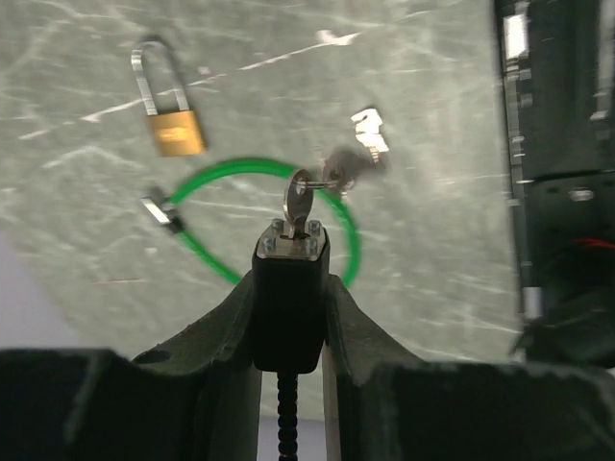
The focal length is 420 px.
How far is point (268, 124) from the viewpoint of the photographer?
1.346ft

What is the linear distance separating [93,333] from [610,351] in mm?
720

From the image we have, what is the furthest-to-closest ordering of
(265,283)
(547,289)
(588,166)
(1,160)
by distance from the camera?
(1,160) → (547,289) → (588,166) → (265,283)

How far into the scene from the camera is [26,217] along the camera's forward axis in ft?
1.98

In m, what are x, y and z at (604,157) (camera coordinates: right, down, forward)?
(0.240, -0.059, 0.327)

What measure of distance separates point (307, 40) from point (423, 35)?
97 millimetres

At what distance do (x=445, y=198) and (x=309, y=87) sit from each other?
0.536 feet

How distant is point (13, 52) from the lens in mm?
461

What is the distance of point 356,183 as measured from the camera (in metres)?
0.41

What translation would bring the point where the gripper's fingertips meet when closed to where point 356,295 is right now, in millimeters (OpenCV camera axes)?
(60, 57, 336)

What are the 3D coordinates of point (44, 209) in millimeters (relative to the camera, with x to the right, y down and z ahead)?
(-368, -29, 582)

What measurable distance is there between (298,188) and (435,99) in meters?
0.28

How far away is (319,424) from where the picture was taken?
641 millimetres

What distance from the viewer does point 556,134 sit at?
332mm

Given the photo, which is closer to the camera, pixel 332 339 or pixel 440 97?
pixel 332 339

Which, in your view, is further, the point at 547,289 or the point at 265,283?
the point at 547,289

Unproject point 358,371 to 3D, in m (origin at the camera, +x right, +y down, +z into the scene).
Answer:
(0.008, 0.023, 0.067)

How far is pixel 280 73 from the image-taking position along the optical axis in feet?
1.25

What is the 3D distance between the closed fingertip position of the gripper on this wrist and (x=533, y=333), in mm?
237

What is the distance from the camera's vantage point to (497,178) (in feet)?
1.20

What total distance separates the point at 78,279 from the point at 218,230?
0.967 feet

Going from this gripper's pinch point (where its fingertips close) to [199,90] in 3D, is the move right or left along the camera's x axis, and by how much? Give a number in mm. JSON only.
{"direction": "left", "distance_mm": 104}

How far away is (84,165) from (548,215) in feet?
1.70

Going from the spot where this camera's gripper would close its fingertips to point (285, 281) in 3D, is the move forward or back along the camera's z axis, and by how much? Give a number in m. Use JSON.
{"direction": "back", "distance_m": 0.048}

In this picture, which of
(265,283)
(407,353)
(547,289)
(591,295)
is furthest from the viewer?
(547,289)

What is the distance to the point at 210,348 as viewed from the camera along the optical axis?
8.1 cm

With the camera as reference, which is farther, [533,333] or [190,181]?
[190,181]
